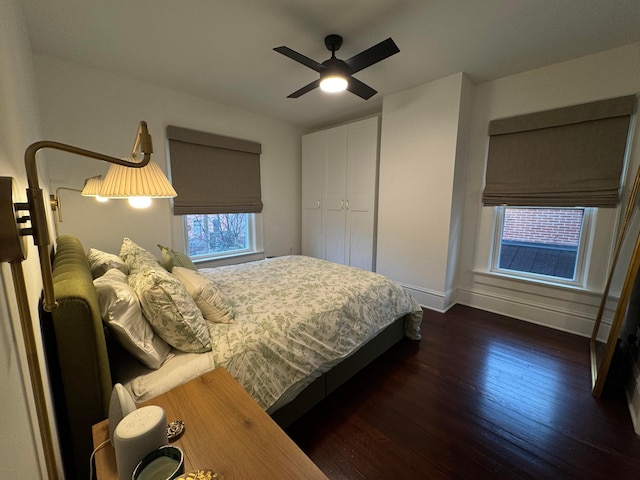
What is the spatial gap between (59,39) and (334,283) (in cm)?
292

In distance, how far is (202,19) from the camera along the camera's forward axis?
6.31 feet

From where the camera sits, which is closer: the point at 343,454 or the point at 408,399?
the point at 343,454

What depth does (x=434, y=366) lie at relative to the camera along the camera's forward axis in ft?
6.94

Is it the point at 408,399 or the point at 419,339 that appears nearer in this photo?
the point at 408,399

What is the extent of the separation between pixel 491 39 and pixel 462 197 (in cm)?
153

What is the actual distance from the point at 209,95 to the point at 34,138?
200cm

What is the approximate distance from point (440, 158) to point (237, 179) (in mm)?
2536

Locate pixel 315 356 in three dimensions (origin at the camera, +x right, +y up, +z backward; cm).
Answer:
(-3, -69, -159)

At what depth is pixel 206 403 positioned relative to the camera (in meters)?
0.96

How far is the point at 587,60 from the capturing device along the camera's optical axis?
239 centimetres

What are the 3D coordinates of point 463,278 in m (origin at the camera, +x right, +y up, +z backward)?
(1.78, -0.48, -3.31)

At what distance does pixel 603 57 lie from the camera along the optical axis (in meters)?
2.33

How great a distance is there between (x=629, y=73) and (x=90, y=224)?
505cm

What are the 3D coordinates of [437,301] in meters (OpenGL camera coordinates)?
(1.38, -0.72, -3.13)

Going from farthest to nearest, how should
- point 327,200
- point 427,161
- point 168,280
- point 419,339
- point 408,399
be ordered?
1. point 327,200
2. point 427,161
3. point 419,339
4. point 408,399
5. point 168,280

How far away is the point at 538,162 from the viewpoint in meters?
2.68

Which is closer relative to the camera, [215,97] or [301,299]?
[301,299]

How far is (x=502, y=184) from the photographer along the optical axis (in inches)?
114

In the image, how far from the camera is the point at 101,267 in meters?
1.60

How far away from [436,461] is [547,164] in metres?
2.81

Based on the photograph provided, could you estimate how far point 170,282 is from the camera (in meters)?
1.28

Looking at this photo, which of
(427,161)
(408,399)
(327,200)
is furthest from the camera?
(327,200)
